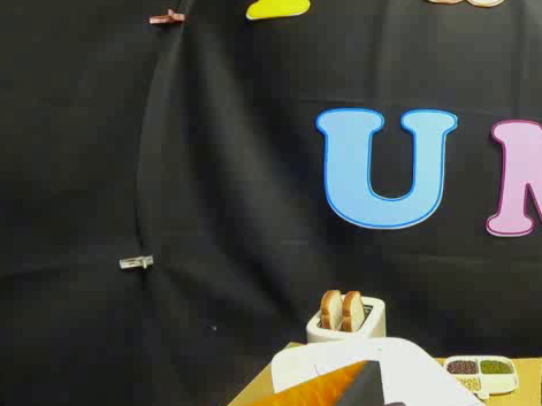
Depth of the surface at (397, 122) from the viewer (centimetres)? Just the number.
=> 78.9
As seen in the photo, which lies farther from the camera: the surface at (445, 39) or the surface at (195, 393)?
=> surface at (195, 393)
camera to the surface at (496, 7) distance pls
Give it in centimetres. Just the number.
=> 66.7
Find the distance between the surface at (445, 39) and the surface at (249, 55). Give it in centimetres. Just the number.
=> 52.0
